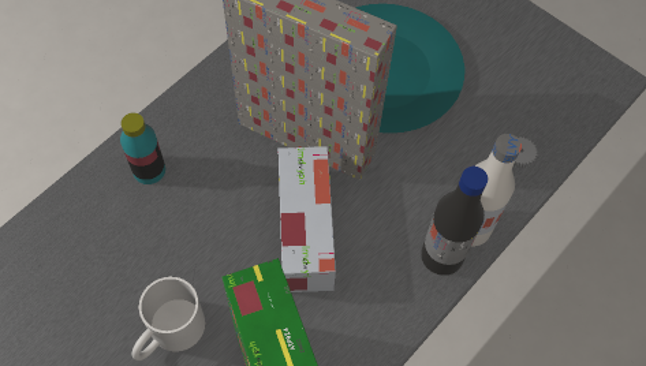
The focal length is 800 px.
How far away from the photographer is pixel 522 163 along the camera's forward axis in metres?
1.168

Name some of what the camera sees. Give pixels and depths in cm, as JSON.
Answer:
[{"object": "bottle", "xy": [455, 224], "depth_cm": 96.5}, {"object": "box", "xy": [277, 357], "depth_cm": 80.3}]

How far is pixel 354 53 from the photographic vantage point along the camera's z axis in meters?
0.912

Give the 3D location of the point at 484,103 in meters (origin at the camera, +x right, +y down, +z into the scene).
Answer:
(0.248, -0.123, 1.229)

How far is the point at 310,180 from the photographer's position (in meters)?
1.078

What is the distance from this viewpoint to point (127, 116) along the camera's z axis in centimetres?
104.8

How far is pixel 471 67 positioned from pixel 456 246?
1.213 feet

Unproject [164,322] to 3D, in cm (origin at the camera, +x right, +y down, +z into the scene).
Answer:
(-21.0, 18.6, 105.1)

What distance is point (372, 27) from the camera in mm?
916

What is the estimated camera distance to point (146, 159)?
108.8 cm

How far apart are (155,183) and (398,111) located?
1.241ft

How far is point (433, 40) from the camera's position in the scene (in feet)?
4.160

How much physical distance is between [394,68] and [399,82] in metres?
0.027

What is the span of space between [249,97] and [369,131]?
183mm

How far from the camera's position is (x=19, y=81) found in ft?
6.800

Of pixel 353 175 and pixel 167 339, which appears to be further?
pixel 353 175
